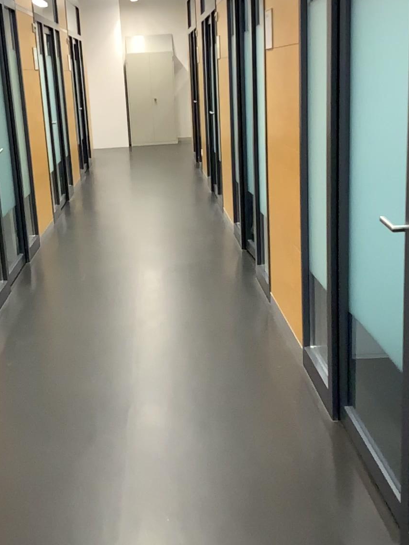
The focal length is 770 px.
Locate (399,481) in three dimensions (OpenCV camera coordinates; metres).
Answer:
(0.62, 0.67, 2.50)

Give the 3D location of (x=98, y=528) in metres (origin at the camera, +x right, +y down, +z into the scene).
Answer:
(-0.36, 0.86, 2.59)

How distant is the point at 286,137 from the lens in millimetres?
3973

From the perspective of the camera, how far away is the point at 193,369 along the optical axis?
12.9ft

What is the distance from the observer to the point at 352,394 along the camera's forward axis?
328 centimetres

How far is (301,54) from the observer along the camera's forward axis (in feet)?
11.4

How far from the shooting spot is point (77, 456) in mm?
3076

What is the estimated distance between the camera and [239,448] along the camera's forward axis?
3.10 meters

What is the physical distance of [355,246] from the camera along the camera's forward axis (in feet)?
9.54

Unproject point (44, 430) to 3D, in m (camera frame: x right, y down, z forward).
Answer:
(-0.69, 0.69, 3.30)

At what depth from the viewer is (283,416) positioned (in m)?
3.38

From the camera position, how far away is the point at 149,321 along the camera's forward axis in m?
4.67
